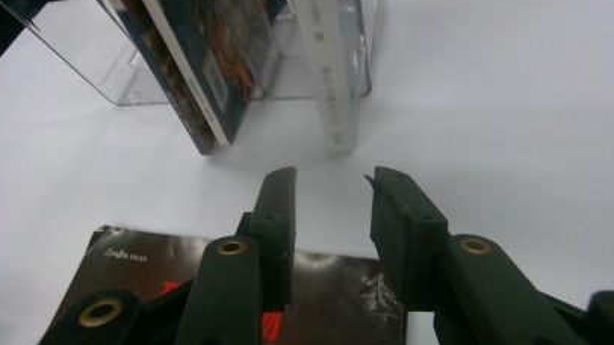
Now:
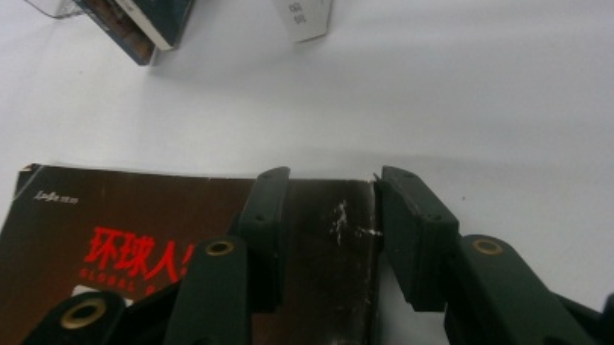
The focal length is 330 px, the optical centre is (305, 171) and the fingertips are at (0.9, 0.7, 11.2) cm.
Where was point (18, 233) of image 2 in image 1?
[87, 285]
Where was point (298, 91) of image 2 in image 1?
[333, 188]
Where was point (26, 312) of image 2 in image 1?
out of view
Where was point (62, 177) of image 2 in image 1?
[132, 238]
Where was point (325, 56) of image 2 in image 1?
[353, 164]
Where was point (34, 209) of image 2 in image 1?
[103, 264]
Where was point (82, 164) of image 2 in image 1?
[147, 228]
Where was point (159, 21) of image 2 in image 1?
[225, 125]
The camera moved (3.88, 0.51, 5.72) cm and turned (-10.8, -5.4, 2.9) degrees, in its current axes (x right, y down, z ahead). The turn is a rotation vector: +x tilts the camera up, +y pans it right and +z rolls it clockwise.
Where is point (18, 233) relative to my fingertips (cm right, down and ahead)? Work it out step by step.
Match in image 1: (87, 285)
Lens distortion: small
Corrected for the turn = (87, 285) rotated by (10.8, 5.4, -2.9) degrees = (142, 224)
Shift in x = 142 - 18 = 124 px
Pixels from centre = 142 - 305 = -163 px
Depth = (focal length · move right - pixels from centre · move ahead) / shift = (330 · 3.88 - (-163) · 5.72) / 124 = (1280.4 - (-932.36)) / 124 = 2212.76 / 124 = 17.8 cm
Right of the camera = (x - centre x) · depth / focal length = (18 - 305) · 17.8 / 330 = -15.5 cm
Down from the camera = (y - centre y) · depth / focal length = (233 - 171) · 17.8 / 330 = 3.3 cm
Offset = (right, down, depth) - fingertips = (-15.5, 3.3, 17.8) - (0.9, 0.7, 11.2) = (-16.4, 2.6, 6.6) cm
Would closing now pinch that exact spot? no
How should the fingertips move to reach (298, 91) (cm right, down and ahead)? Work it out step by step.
Match in image 1: (333, 188)
Lens distortion: small
Corrected for the turn = (333, 188) rotated by (10.8, 5.4, -2.9) degrees = (364, 123)
Shift in x = 364 - 298 = 66 px
Pixels from centre = 364 - 305 = 59 px
Depth = (focal length · move right - pixels from centre · move ahead) / shift = (330 · 3.88 - 59 · 5.72) / 66 = (1280.4 - 337.48) / 66 = 942.92 / 66 = 14.3 cm
Right of the camera = (x - centre x) · depth / focal length = (298 - 305) · 14.3 / 330 = -0.3 cm
Down from the camera = (y - centre y) · depth / focal length = (91 - 171) · 14.3 / 330 = -3.5 cm
Offset = (right, down, depth) - fingertips = (-0.3, -3.5, 14.3) - (0.9, 0.7, 11.2) = (-1.2, -4.2, 3.1) cm
Would closing now pinch that exact spot? no
